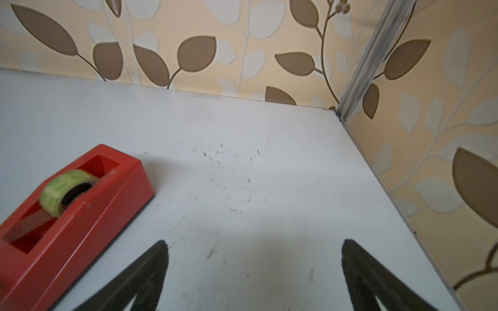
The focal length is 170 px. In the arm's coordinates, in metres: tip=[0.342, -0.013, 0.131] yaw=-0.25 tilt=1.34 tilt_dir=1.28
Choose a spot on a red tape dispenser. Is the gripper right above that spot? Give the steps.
Red tape dispenser: pixel (67, 204)
Spot straight below the gripper: (234, 305)
Error right in the image: about -0.160 m
Error up in the image: about 0.053 m
Image right, in the arm's axes = (cos(yaw), sin(yaw)) = (cos(-0.25), sin(-0.25)) = (0.969, -0.247)
Image up, in the arm's axes = (-sin(yaw), cos(yaw)) = (0.247, 0.969)
Move = error right * image right + error up * image up = -0.160 * (0.969, -0.247) + 0.053 * (0.247, 0.969) = (-0.142, 0.091) m
Target = tip + move = (0.342, -0.013) + (-0.142, 0.091) = (0.200, 0.078) m
Distance to move = sqrt((-0.142)^2 + 0.091^2) = 0.169 m
Lined up (within 0.02 m)? 0.169 >= 0.02, so no
